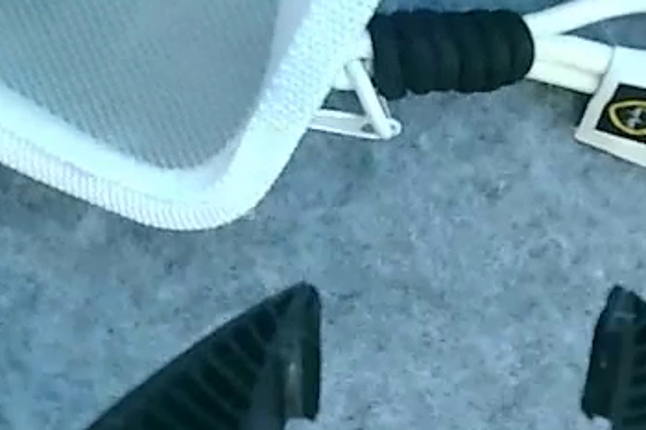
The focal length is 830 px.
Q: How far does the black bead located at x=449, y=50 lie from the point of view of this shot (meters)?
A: Estimated at 0.17 m.
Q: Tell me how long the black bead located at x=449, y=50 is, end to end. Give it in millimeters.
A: Looks like 34 mm.
